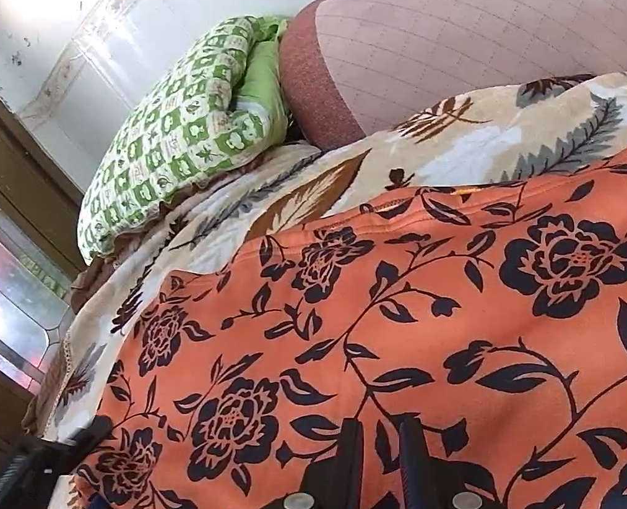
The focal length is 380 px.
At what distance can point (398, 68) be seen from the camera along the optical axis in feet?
1.476

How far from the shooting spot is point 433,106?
45.1 centimetres

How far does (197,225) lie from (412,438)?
1.570ft

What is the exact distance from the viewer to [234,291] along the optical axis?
1.013ft

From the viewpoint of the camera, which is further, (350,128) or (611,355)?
(350,128)

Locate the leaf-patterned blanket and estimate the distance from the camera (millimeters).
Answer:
(553, 128), 282 millimeters

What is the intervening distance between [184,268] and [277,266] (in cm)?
20.7

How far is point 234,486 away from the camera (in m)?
0.170

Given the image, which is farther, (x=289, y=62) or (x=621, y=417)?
(x=289, y=62)

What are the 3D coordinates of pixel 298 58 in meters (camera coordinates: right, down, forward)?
(-0.032, -0.294, 0.516)

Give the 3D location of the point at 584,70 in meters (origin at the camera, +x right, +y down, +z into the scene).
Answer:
(0.312, -0.251, 0.343)

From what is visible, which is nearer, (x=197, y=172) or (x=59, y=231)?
(x=197, y=172)

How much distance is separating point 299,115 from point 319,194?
20.2cm

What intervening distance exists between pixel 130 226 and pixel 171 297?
0.313m

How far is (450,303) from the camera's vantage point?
18.1cm

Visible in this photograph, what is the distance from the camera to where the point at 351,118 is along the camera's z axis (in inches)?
20.11

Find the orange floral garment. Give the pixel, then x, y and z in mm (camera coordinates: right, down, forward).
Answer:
[449, 363], at (61, 49, 159)

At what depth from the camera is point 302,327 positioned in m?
0.240

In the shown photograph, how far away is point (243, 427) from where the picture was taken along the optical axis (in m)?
0.202
